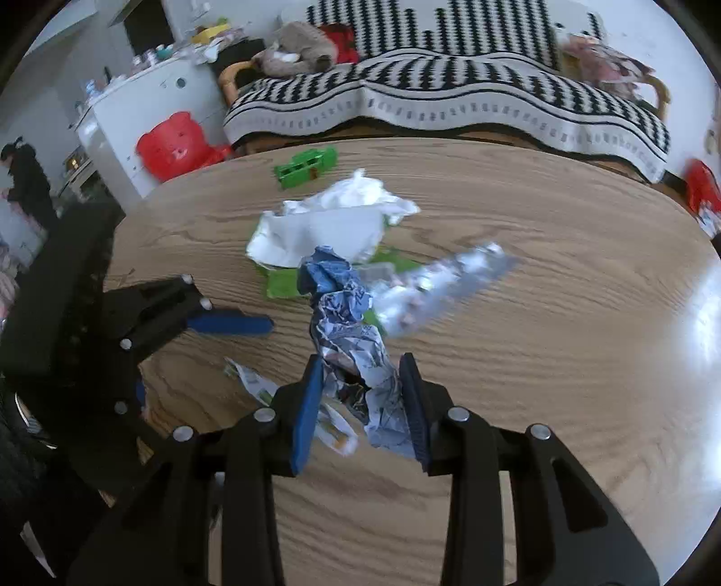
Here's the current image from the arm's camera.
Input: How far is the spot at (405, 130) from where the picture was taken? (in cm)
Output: 71.5 centimetres
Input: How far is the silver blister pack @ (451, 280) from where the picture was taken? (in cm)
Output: 19.3 centimetres
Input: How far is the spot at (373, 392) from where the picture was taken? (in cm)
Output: 11.2 centimetres
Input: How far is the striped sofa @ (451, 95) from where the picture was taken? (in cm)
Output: 59.3 centimetres
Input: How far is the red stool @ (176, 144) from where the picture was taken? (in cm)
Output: 91.1 centimetres
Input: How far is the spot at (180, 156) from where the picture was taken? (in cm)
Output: 93.5 centimetres
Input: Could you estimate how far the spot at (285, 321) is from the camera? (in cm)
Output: 19.9 centimetres
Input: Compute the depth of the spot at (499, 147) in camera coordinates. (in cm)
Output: 30.0 centimetres
